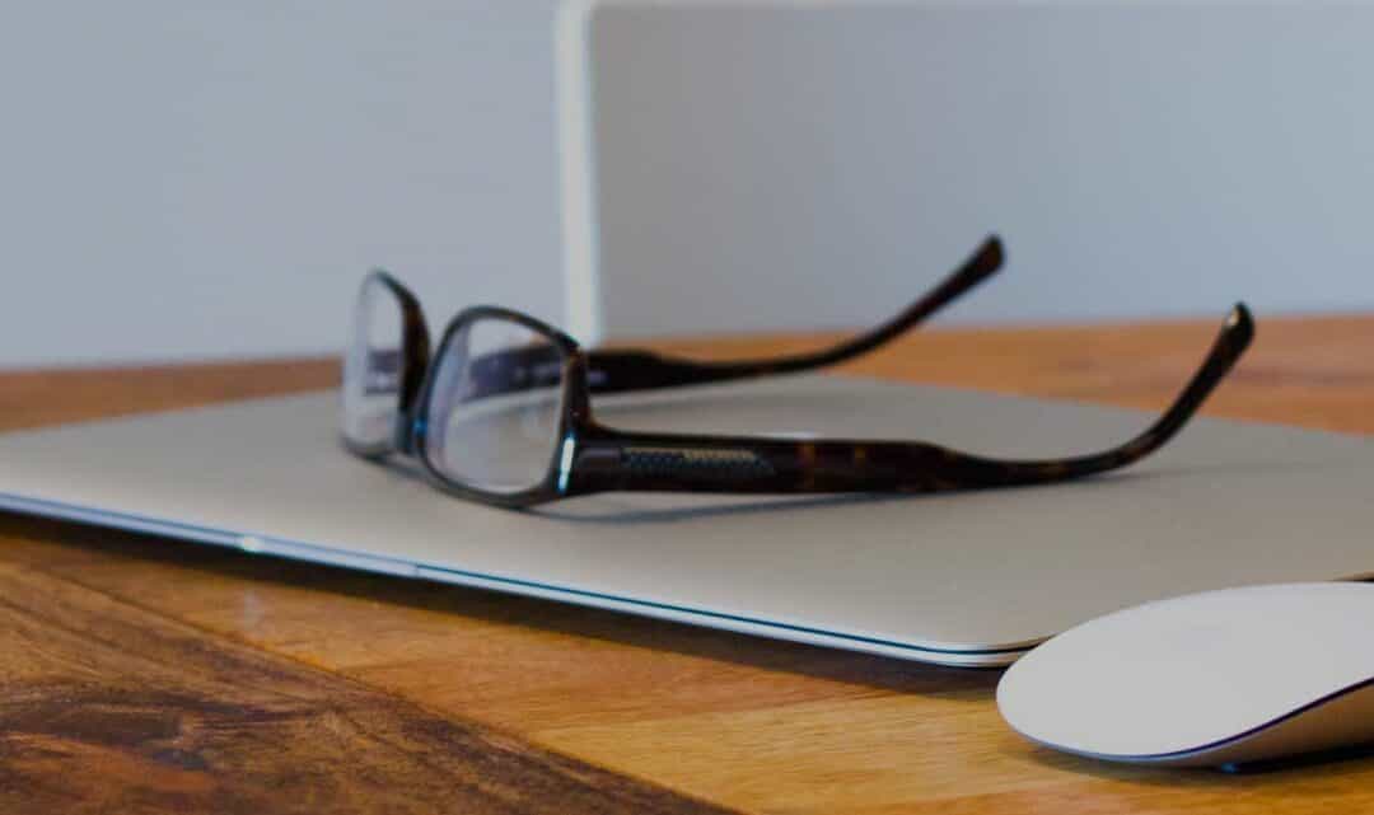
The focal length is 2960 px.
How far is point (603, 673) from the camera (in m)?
0.467
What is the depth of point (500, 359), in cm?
60.3
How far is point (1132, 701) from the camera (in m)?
0.406
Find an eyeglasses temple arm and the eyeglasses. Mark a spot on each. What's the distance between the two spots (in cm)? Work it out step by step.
Eyeglasses temple arm: pixel (864, 458), depth: about 53.4 cm
Eyeglasses: pixel (561, 444), depth: about 53.3 cm
Difference in the image plane: about 5.5 cm
Depth difference = 53.4 - 53.3 = 0.1 cm
Total distance = sqrt(difference in the image plane^2 + depth difference^2) = sqrt(5.5^2 + 0.1^2) = 5.5 cm
